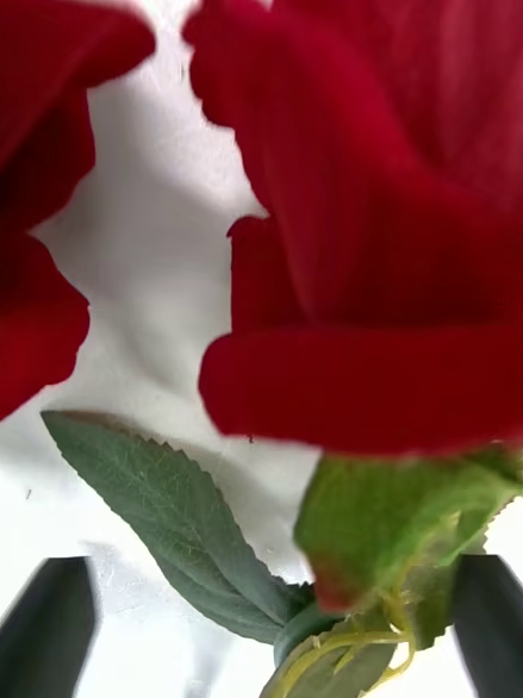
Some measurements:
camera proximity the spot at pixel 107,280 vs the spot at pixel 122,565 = the spot at pixel 107,280
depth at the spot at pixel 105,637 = 120 mm
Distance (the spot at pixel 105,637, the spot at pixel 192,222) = 108 mm
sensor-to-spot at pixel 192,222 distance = 76 mm
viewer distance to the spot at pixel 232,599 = 101 mm
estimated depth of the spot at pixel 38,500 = 102 mm
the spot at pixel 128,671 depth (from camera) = 124 mm
